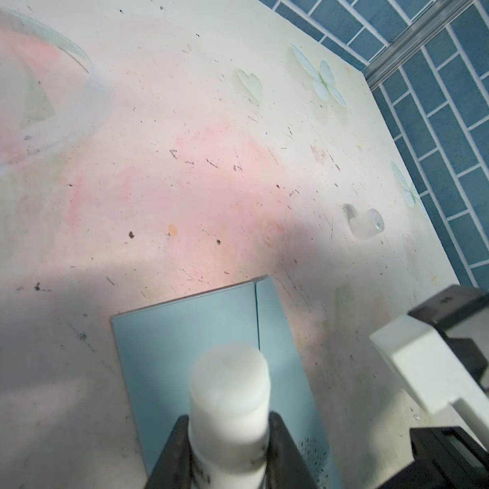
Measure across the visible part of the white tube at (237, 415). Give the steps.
Actual size ~ 2.0 cm
Opposite edges: (189, 415), (268, 416)
Size in the image = sqrt((268 - 189)**2 + (416 - 415)**2) = 79 px
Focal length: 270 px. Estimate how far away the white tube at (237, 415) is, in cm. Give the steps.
Distance from the camera = focal length * actual size / size in the image = 270 * 2.0 / 79 = 6.8 cm
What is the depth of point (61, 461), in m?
0.10
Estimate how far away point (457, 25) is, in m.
0.49
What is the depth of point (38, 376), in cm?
10.7
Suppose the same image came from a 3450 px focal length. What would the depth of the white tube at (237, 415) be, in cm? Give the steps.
Distance from the camera = focal length * actual size / size in the image = 3450 * 2.0 / 79 = 87.3 cm
